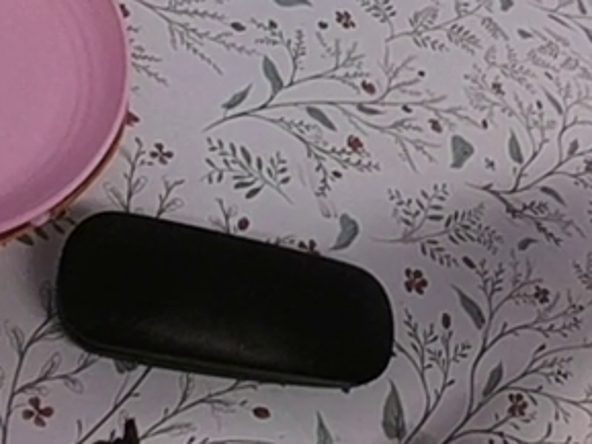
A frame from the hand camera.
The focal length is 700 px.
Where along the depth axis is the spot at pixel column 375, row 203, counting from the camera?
0.411 m
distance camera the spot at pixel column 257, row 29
0.435 m
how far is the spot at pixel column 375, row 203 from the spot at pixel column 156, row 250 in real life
0.160 m
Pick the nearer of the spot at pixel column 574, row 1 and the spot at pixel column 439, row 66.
the spot at pixel column 439, row 66
